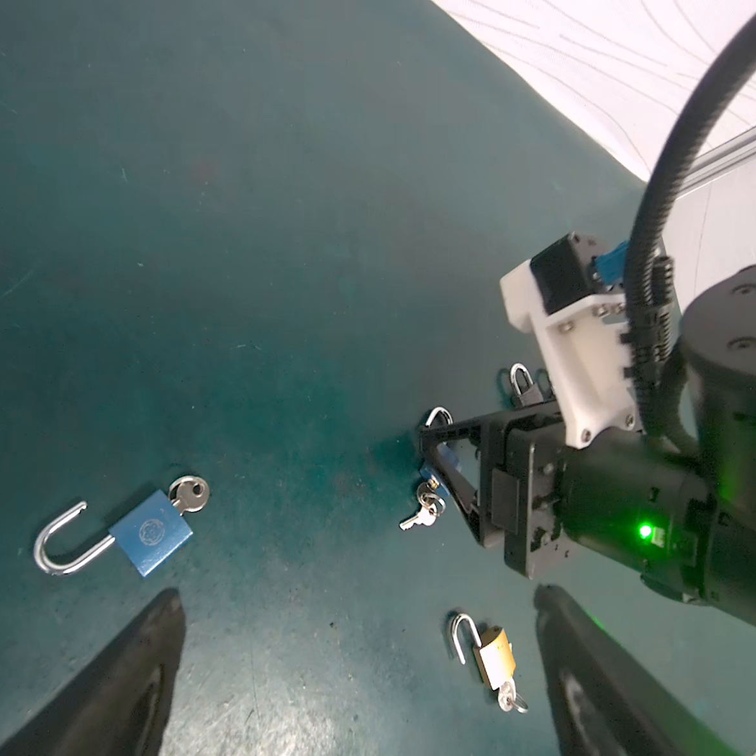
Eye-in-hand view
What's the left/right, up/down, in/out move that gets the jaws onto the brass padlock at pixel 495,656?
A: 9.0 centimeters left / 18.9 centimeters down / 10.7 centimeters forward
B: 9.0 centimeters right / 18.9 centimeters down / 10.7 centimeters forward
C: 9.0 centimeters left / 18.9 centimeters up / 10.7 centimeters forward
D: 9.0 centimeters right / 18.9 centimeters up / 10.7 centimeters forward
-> B: 9.0 centimeters right / 18.9 centimeters down / 10.7 centimeters forward
